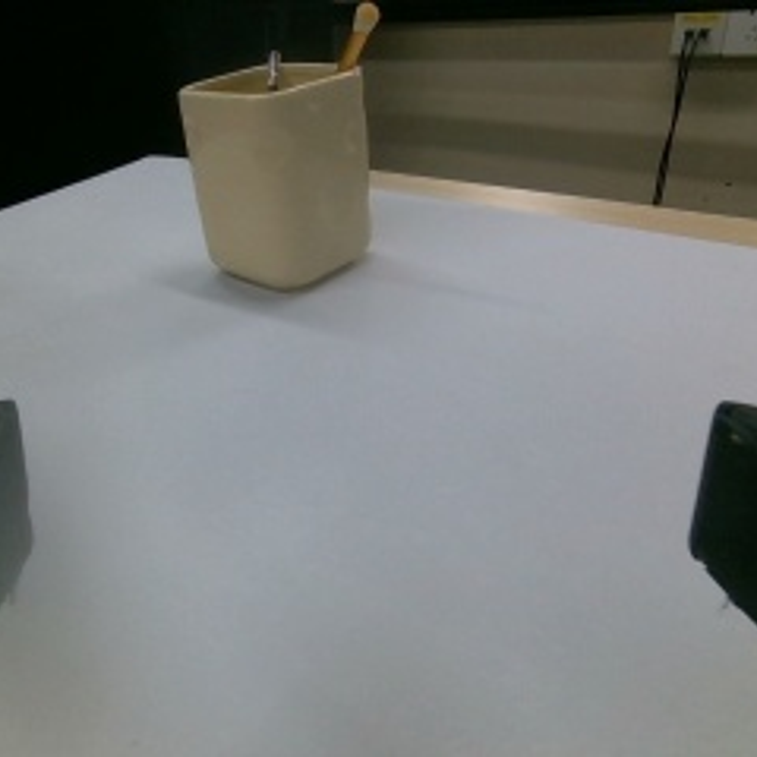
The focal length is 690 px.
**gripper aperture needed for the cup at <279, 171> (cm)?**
About 9.6 centimeters

